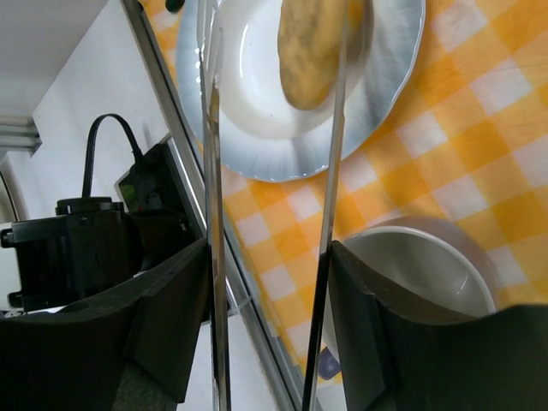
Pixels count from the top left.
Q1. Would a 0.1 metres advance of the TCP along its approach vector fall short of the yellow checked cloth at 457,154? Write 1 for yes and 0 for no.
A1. 0

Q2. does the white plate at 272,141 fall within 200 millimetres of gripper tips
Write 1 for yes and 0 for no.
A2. 1

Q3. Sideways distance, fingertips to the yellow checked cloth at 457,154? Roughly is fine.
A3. 12 centimetres to the right.

